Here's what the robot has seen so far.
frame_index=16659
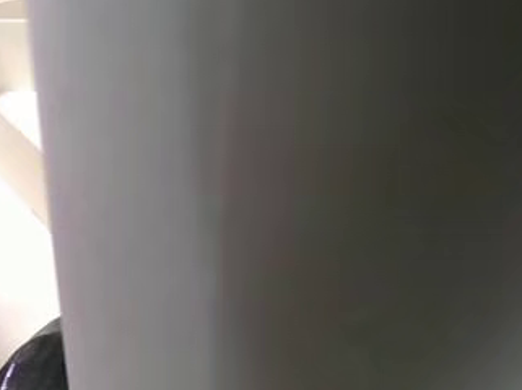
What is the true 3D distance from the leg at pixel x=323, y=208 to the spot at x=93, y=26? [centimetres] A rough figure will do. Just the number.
2
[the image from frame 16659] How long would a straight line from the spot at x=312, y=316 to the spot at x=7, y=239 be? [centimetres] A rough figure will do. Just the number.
21
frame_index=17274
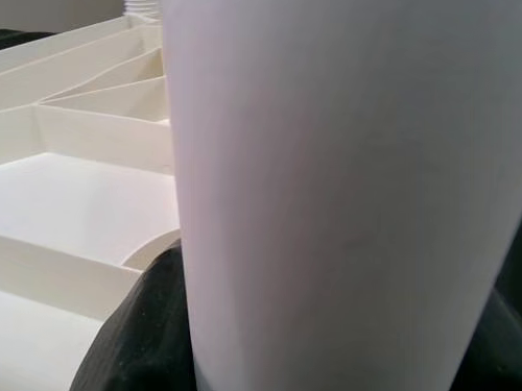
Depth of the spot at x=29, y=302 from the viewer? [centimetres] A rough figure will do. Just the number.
15
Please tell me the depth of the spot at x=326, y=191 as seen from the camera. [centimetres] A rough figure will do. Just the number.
5
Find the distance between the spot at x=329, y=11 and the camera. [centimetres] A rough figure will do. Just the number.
4
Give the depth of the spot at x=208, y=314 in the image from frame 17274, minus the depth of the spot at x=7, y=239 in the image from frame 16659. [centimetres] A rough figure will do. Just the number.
-18
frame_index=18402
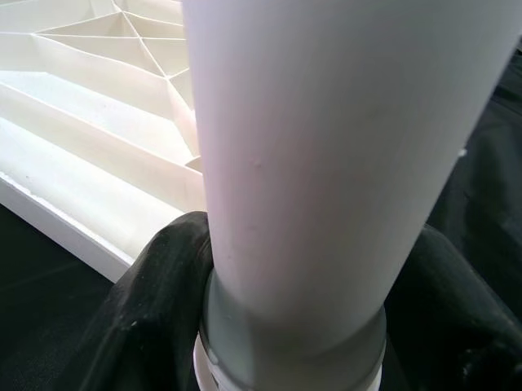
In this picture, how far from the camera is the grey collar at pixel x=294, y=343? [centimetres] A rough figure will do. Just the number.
6
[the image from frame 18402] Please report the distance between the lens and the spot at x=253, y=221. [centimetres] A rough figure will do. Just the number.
5
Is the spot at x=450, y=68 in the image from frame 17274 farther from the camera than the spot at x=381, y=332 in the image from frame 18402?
no
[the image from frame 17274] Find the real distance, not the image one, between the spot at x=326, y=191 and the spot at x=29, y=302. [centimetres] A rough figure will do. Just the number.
14
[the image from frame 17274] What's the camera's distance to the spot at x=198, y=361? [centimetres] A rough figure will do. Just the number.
6
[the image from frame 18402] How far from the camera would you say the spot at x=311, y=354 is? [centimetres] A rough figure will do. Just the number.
6
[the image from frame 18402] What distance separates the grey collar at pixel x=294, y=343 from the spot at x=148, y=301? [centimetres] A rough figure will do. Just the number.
3
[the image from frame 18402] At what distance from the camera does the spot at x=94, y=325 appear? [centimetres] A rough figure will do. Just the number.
6
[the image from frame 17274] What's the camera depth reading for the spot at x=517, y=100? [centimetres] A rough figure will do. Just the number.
5
